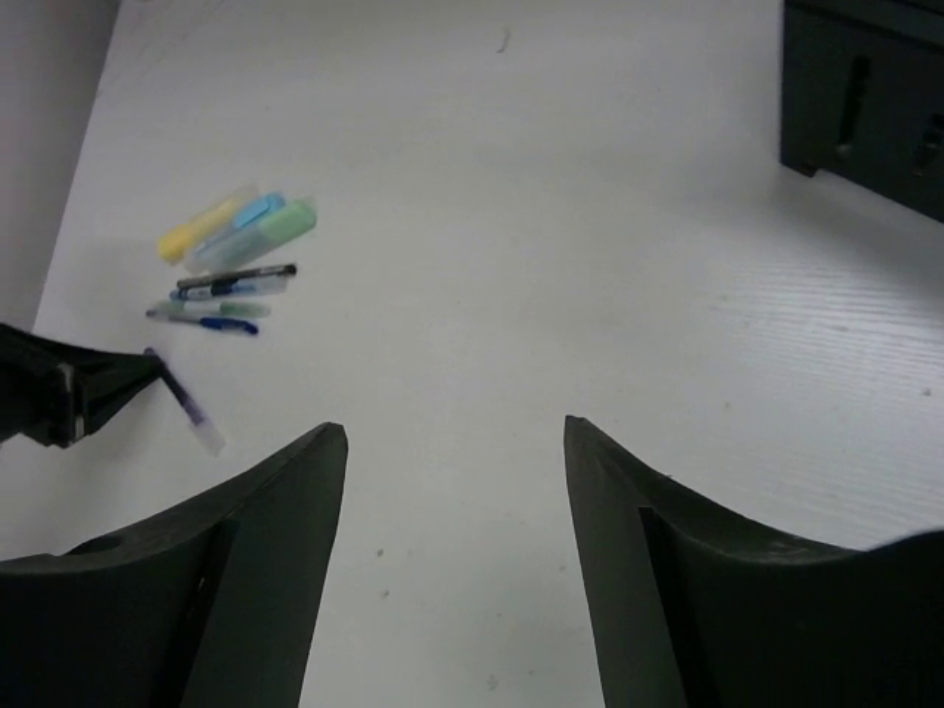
Q: The black plastic two-compartment organiser box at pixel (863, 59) — depth? Give it in centimeters.
A: 20.1 centimetres.
Q: The purple pen — depth? Give it in centimeters.
A: 49.5 centimetres.
Q: Which way is the black plastic two-compartment organiser box from the fingertips, left or right, and how far? Give it in centimeters.
A: 14.2 centimetres right, roughly.
